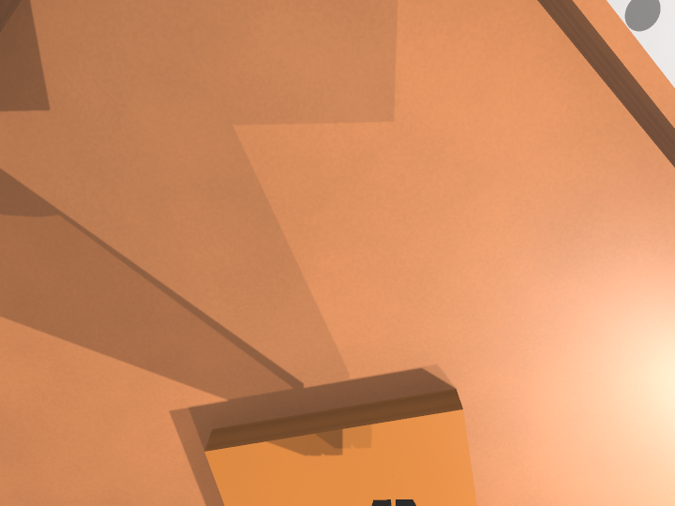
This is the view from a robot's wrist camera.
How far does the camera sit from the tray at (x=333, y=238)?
Approx. 12cm
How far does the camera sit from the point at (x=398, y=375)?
Approx. 13cm
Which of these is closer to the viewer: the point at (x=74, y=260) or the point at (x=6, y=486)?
The point at (x=74, y=260)
